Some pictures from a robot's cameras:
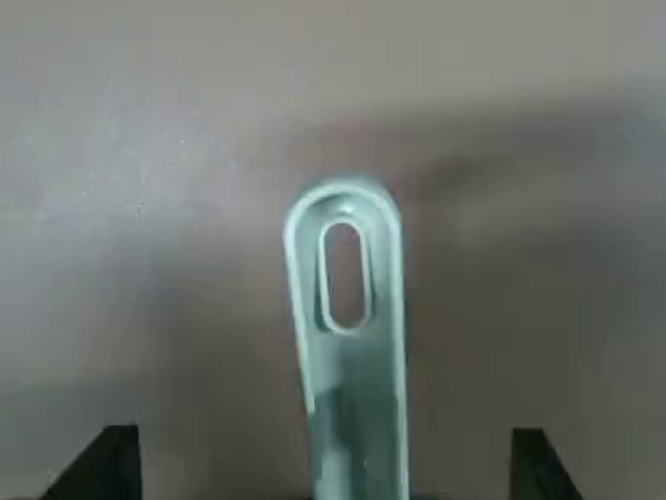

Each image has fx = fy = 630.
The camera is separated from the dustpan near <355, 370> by 7.6 in.
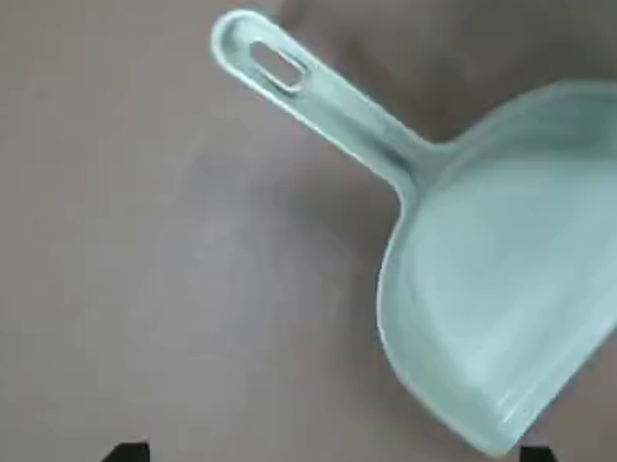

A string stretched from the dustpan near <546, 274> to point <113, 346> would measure 11.5 in.
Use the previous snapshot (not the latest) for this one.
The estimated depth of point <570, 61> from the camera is 9.9 in.
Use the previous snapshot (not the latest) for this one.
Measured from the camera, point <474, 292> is 10.3 in away.
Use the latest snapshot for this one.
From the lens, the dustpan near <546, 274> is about 15.3 in away.
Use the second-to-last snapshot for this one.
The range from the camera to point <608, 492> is 10.7 in.
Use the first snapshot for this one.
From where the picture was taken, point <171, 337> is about 10.4 in away.
